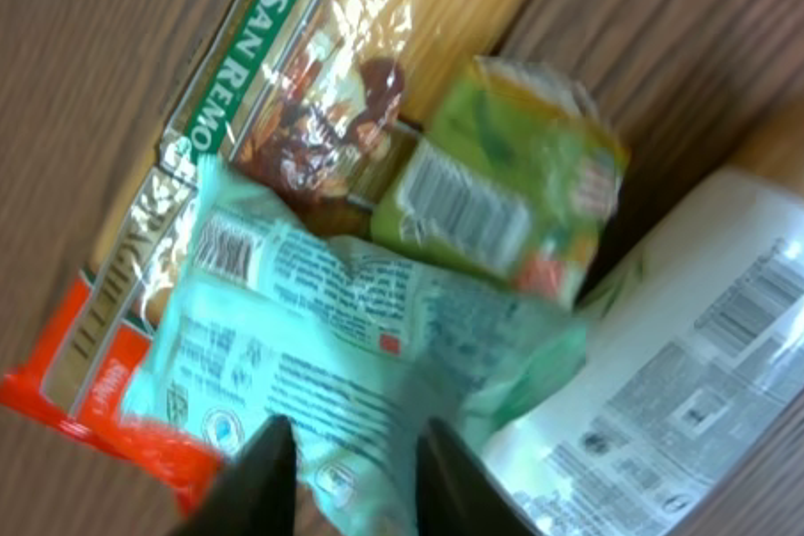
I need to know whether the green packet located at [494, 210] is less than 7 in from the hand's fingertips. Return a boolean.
true
